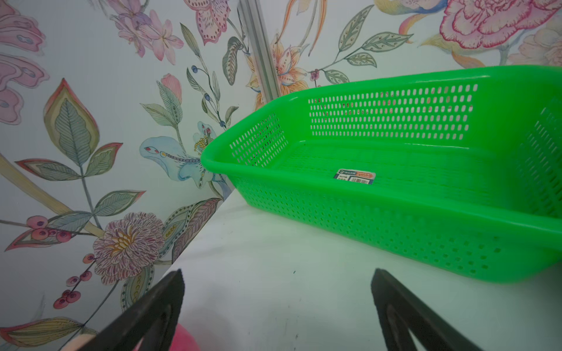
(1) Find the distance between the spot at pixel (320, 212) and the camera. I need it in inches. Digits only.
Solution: 8.0
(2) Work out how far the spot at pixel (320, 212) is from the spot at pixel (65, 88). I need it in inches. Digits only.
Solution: 11.8
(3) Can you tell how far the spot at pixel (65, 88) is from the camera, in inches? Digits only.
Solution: 8.4
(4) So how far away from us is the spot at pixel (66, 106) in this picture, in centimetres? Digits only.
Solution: 21.4
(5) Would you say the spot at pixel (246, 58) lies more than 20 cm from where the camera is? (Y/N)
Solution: Y
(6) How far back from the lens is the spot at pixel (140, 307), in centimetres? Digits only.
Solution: 7.0
